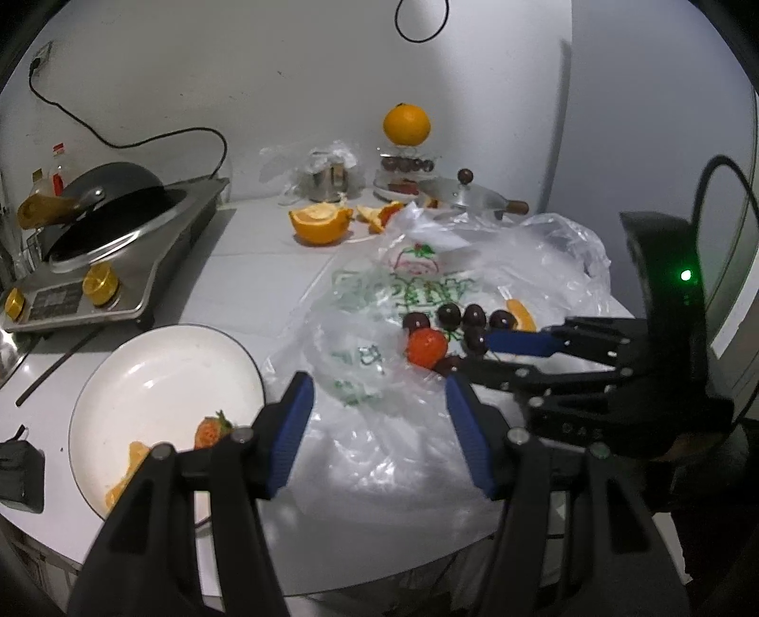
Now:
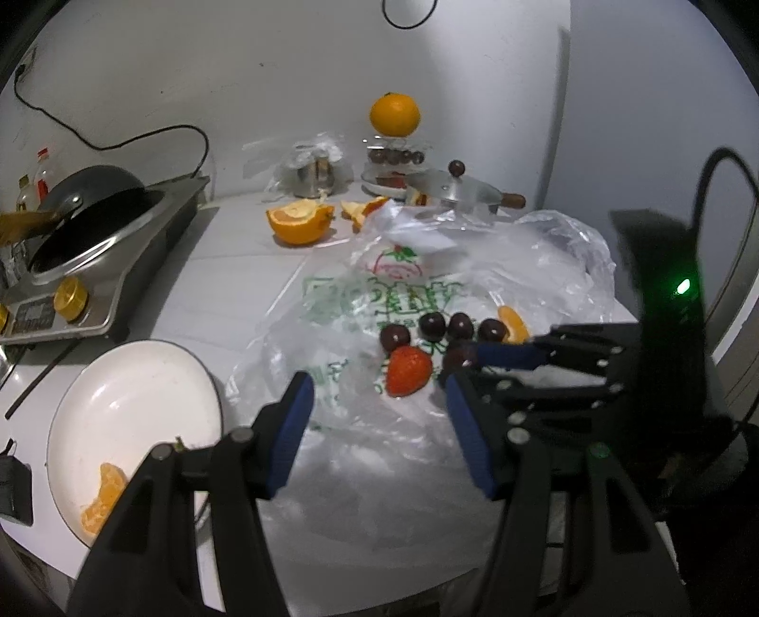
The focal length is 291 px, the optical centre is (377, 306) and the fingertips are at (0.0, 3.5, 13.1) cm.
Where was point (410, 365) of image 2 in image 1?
[432, 347]
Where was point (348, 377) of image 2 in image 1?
[374, 359]
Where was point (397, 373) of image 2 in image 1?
[418, 356]
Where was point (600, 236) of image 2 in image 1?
[596, 236]
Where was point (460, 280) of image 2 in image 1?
[472, 277]
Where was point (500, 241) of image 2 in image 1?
[508, 241]
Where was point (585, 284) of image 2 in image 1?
[583, 281]
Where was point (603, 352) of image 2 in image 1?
[614, 341]
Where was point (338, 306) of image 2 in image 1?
[362, 299]
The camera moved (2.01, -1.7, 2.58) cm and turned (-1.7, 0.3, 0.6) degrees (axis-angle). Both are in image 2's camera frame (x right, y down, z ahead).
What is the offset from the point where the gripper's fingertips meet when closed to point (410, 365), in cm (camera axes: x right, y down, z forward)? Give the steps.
Match in image 1: (432, 347)
Lens distortion: small
With the camera's turn undone = (432, 347) rotated by (1.7, -0.3, -0.6) degrees = (431, 338)
Disparity in y = 338 - 365 = -27 px
Pixels from centre = 338 - 306 = 32 px
Depth = (focal length * move down - pixels from centre * move ahead) / disparity = (291 * (-1.7) - 32 * 2.58) / (-27) = (-494.7 - 82.56) / (-27) = -577.26 / (-27) = 21.4 cm
Right of the camera ≈ 2.4 cm
Down from the camera ≈ 4.5 cm
Offset = (right, down, depth) - fingertips = (2.4, 4.5, 21.4) - (0.0, 3.5, 13.1) = (2.4, 1.0, 8.3) cm
Between the fingers? no
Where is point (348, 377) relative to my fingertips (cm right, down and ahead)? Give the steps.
Match in image 1: (374, 359)
Lens distortion: small
With the camera's turn undone = (374, 359) rotated by (1.7, -0.3, -0.6) degrees = (373, 350)
Disparity in y = 350 - 377 = -27 px
Pixels from centre = 350 - 306 = 44 px
Depth = (focal length * move down - pixels from centre * move ahead) / disparity = (291 * (-1.7) - 44 * 2.58) / (-27) = (-494.7 - 113.52) / (-27) = -608.22 / (-27) = 22.5 cm
Right of the camera = (x - centre x) * depth / focal length = (348 - 377) * 22.5 / 291 = -2.2 cm
Down from the camera = (y - centre y) * depth / focal length = (377 - 306) * 22.5 / 291 = 5.5 cm
Offset = (right, down, depth) - fingertips = (-2.2, 5.5, 22.5) - (0.0, 3.5, 13.1) = (-2.2, 2.0, 9.4) cm
Between the fingers? no
